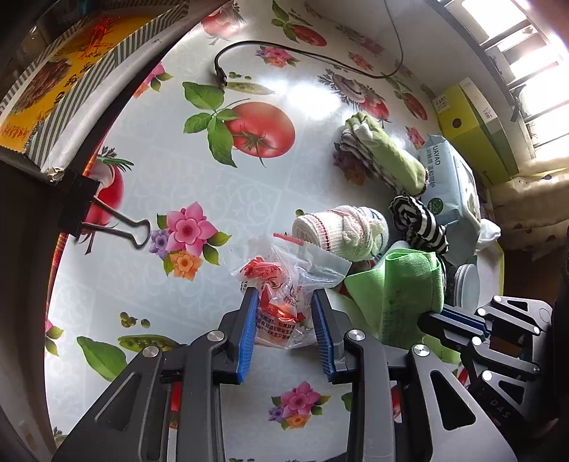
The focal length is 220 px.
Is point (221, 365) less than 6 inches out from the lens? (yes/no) Yes.
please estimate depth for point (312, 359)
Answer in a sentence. From the lens, point (312, 359) is about 6.7 inches away.
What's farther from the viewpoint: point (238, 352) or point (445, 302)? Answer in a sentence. Depth comparison of point (238, 352) and point (445, 302): the farther is point (445, 302).
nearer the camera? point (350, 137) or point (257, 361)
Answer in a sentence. Of point (350, 137) and point (257, 361), nearest the camera position is point (257, 361).
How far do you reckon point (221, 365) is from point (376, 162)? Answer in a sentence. A string stretched from point (221, 365) to point (376, 162) would measure 8.8 inches.
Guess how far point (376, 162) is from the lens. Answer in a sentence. The camera is separated from point (376, 162) by 8.1 inches.
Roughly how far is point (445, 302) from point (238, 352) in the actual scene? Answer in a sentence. distance from point (445, 302) to point (238, 352) is roughly 9.5 inches
